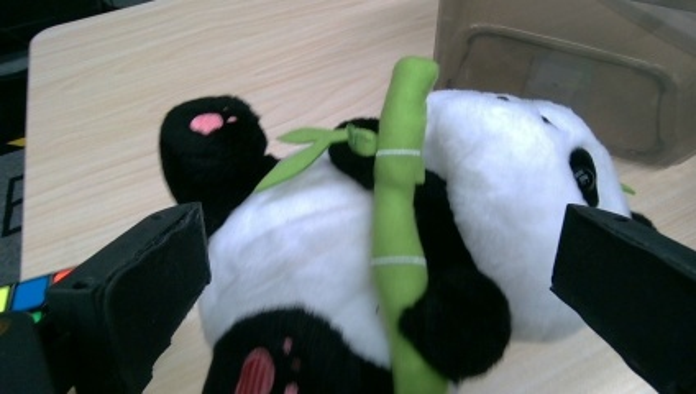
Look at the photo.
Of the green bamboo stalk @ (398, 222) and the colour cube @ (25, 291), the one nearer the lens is the green bamboo stalk.
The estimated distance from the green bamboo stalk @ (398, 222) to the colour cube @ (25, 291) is 18.7 cm.
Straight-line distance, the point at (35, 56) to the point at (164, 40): 13.2 cm.
